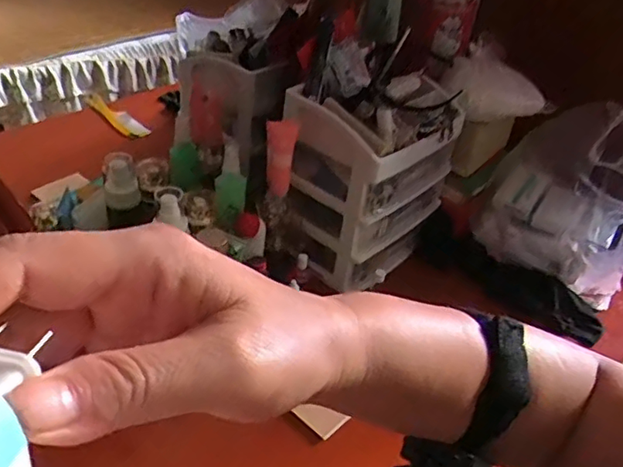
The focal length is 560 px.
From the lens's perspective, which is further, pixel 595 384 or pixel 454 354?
pixel 595 384

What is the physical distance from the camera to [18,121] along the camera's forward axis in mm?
2096

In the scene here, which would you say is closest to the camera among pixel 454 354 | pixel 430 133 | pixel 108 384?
pixel 108 384

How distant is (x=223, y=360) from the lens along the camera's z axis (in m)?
0.153

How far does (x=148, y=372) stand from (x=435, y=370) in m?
0.139

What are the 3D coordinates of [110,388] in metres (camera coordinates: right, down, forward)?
(-0.049, 0.038, 0.138)

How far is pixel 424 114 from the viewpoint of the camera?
2.609 ft

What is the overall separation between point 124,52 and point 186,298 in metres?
2.589

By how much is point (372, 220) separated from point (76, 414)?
660 mm

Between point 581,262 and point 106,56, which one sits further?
point 106,56

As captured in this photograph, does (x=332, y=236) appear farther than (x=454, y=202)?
No

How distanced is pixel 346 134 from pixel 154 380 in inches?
23.73

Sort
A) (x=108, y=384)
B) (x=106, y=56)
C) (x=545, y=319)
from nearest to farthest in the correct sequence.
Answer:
1. (x=108, y=384)
2. (x=545, y=319)
3. (x=106, y=56)

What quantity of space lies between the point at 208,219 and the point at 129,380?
0.584 metres

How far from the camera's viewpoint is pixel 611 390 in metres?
0.297

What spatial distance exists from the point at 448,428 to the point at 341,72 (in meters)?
0.614

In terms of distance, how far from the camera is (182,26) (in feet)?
3.961

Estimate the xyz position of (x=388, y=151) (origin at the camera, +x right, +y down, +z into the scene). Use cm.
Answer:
(10.3, -10.9, 75.1)

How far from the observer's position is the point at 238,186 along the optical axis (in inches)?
29.04

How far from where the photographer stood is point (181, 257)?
0.167 meters

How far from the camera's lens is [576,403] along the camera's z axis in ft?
0.972

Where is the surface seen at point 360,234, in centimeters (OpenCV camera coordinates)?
(6.9, 0.2, 79.1)

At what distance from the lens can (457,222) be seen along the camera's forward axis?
0.965m
